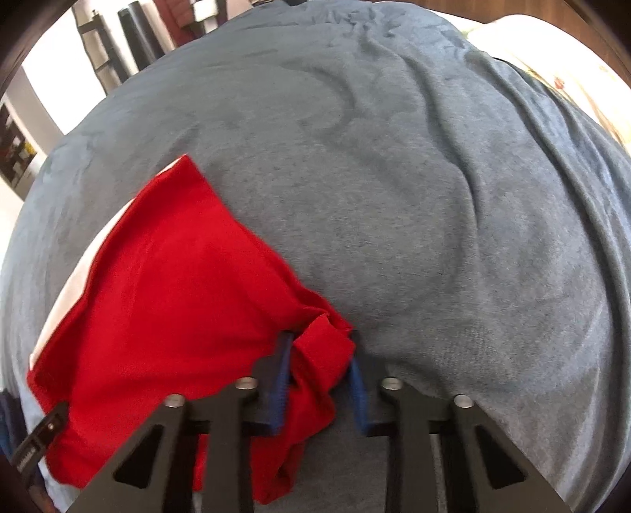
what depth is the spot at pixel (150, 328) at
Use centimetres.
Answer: 10.9
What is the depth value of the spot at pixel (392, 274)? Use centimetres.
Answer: 11.2
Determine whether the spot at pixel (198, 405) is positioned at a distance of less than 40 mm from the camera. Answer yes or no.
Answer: No.
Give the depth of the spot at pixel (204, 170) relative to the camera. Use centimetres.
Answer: 16.3
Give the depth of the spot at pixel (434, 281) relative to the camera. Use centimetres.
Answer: 10.7
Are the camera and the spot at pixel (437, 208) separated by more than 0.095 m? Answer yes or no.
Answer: Yes.
